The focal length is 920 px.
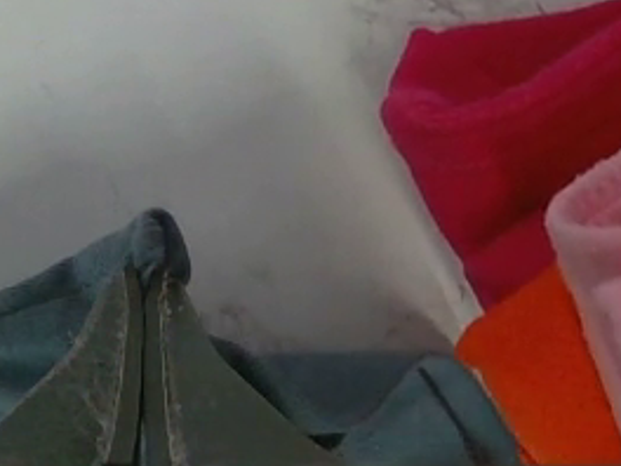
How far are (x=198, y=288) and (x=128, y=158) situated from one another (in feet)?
0.104

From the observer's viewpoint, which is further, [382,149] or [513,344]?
[382,149]

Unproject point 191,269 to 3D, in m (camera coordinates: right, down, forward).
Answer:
(-0.026, 0.008, 0.196)

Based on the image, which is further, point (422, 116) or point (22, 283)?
point (22, 283)

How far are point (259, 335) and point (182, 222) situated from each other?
29 mm

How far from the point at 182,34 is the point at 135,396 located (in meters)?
0.111

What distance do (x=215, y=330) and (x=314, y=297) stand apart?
0.074ft

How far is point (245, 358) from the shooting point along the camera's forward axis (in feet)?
0.644

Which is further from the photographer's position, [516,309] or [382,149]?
[382,149]

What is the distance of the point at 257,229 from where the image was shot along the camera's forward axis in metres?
0.193

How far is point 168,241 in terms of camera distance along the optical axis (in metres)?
0.159

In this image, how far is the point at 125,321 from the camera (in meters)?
0.121

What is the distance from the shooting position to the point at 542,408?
0.447 feet

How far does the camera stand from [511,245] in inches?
6.00

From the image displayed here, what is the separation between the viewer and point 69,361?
105 millimetres

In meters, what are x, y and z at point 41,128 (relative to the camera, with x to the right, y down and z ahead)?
(-0.059, -0.023, 0.196)

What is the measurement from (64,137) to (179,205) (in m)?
0.030

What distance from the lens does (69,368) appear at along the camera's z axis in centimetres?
10.3

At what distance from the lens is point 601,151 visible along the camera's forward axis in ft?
0.512

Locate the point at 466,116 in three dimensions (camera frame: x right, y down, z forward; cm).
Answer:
(2.4, -1.8, 14.9)

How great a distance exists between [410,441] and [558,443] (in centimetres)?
5.2
